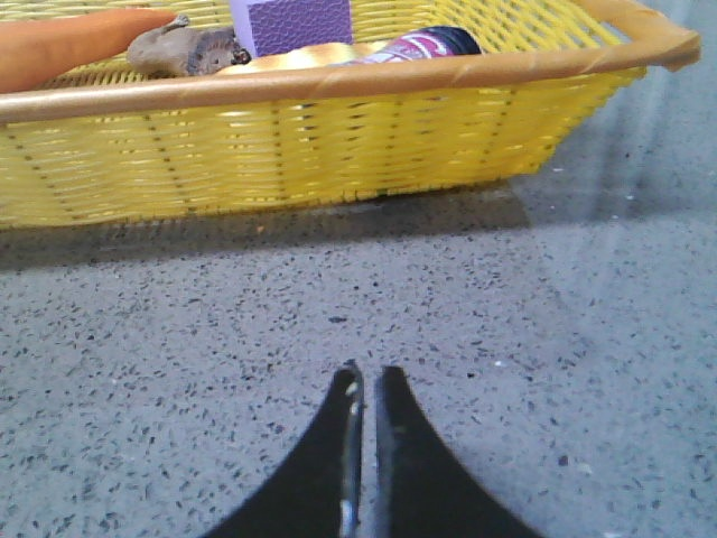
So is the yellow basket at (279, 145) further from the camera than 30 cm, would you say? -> Nope
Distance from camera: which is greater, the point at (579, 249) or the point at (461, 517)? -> point at (579, 249)
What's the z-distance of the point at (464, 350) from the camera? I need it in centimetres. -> 18.1
